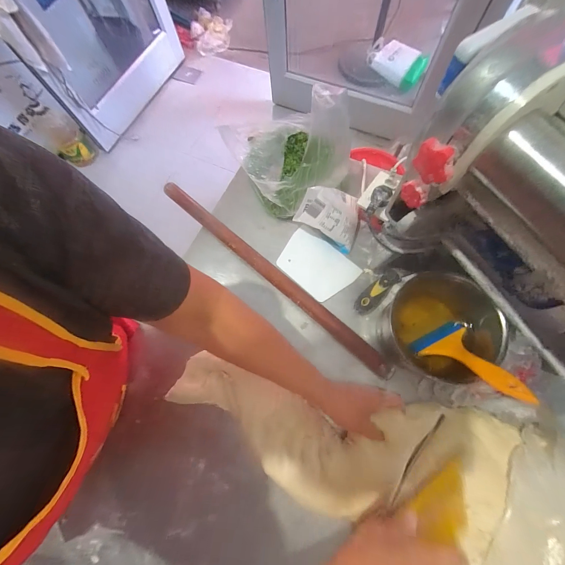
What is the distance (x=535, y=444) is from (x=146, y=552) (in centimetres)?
59.0

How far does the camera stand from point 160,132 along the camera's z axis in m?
1.661

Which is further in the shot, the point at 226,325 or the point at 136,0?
the point at 136,0

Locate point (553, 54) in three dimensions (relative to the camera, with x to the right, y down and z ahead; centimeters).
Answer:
(18.5, -15.6, 18.3)

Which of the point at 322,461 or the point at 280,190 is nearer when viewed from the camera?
the point at 322,461

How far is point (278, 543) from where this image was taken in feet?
1.303

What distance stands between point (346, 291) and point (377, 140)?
1457 mm

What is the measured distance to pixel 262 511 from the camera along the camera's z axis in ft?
1.352

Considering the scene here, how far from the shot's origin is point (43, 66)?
3.671 feet

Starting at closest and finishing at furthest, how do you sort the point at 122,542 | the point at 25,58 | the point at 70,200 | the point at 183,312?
the point at 70,200
the point at 183,312
the point at 122,542
the point at 25,58

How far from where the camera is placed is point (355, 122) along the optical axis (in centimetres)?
156.6

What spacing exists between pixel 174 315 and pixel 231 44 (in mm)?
2357

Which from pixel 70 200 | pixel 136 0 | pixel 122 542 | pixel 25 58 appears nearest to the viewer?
pixel 70 200

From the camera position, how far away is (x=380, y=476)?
360 millimetres

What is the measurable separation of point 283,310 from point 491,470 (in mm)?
378

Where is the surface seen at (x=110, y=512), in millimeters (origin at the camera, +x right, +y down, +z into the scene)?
(-272, 362, 422)

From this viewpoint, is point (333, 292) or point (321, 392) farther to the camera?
point (333, 292)

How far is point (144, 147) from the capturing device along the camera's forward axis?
1625 mm

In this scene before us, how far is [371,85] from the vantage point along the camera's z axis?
1691 millimetres

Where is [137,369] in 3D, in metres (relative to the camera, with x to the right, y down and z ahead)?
(-0.260, 0.157, 0.483)

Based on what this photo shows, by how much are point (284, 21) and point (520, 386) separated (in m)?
1.800

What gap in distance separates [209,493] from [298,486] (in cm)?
15.4

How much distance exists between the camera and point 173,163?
1.630 meters
